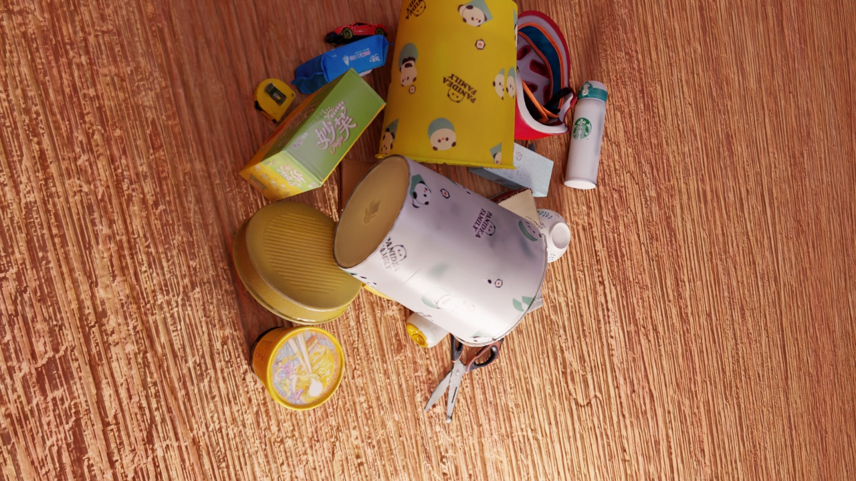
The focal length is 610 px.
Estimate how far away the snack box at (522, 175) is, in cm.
119.4
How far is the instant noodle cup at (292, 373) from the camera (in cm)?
90.7
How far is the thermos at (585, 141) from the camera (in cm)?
130.3
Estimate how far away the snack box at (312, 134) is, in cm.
87.1
